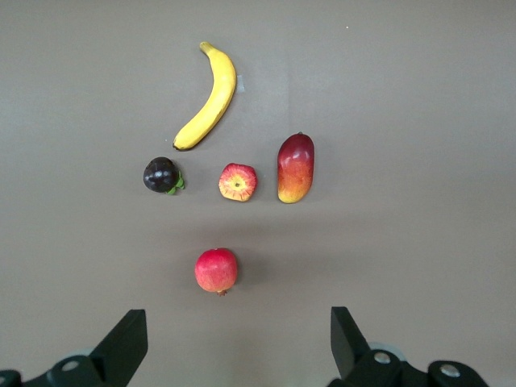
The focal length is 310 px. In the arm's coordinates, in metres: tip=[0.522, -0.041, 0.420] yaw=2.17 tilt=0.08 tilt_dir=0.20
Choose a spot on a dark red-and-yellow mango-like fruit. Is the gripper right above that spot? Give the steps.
Dark red-and-yellow mango-like fruit: pixel (296, 155)
Spot straight below the gripper: (262, 193)
Gap right in the image ~ 0.058 m
Gap up in the image ~ 0.071 m
Image right, in the arm's axes = (cos(yaw), sin(yaw)) = (cos(2.17), sin(2.17)) = (-0.564, 0.826)
Image up, in the arm's axes = (-sin(yaw), cos(yaw)) = (-0.826, -0.564)
Move = gap right * image right + gap up * image up = 0.058 * (-0.564, 0.826) + 0.071 * (-0.826, -0.564) = (-0.091, 0.008) m
Target = tip + move = (0.522, -0.041) + (-0.091, 0.008) = (0.431, -0.033) m
Length of the move = sqrt((-0.091)**2 + 0.008**2) = 0.091 m
Lined up (within 0.02 m)? 0.091 >= 0.02, so no
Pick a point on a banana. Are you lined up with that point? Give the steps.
Banana: pixel (208, 116)
Spot straight below the gripper: (262, 193)
Gap right in the image ~ -0.087 m
Gap up in the image ~ 0.138 m
Image right, in the arm's axes = (cos(yaw), sin(yaw)) = (cos(2.17), sin(2.17)) = (-0.564, 0.826)
Image up, in the arm's axes = (-sin(yaw), cos(yaw)) = (-0.826, -0.564)
Move = gap right * image right + gap up * image up = -0.087 * (-0.564, 0.826) + 0.138 * (-0.826, -0.564) = (-0.065, -0.150) m
Target = tip + move = (0.522, -0.041) + (-0.065, -0.150) = (0.457, -0.191) m
Length of the move = sqrt((-0.065)**2 + (-0.150)**2) = 0.163 m
Lined up (within 0.02 m)? 0.163 >= 0.02, so no
